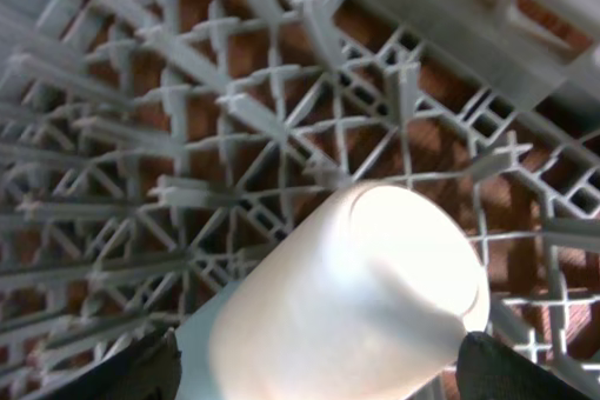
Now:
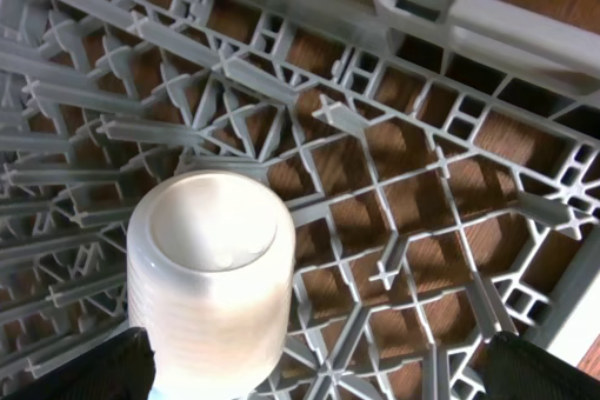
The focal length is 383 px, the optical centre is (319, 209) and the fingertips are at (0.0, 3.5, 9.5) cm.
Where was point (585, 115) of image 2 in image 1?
out of view
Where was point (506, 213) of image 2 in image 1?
out of view
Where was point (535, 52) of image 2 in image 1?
out of view
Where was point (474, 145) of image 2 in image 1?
[594, 221]
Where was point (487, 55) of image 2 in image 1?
out of view
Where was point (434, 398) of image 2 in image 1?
out of view
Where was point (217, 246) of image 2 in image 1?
[415, 282]
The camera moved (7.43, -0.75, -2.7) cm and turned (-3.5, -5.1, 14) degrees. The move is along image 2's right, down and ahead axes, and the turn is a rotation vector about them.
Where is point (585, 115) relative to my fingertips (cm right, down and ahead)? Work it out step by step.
In image 1: out of view, so can't triangulate
Estimated depth ~ 20.3 cm
Right of the camera ~ 14.3 cm
Down from the camera ~ -5.0 cm
Offset = (right, down, depth) - fingertips = (14.3, -5.0, 20.3) - (0.0, 3.5, 9.5) = (14.3, -8.5, 10.8) cm
If I closed now, would that point be between the fingertips? no
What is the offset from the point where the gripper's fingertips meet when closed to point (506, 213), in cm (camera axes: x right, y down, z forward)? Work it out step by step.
In image 1: out of view, so can't triangulate
Estimated depth ~ 21.6 cm
Right of the camera = (x - centre x) * depth / focal length = (506 - 319) * 21.6 / 383 = 10.5 cm
Down from the camera = (y - centre y) * depth / focal length = (213 - 209) * 21.6 / 383 = 0.2 cm
Offset = (right, down, depth) - fingertips = (10.5, 0.2, 21.6) - (0.0, 3.5, 9.5) = (10.5, -3.3, 12.1) cm
If I closed now, would that point be between the fingertips? no
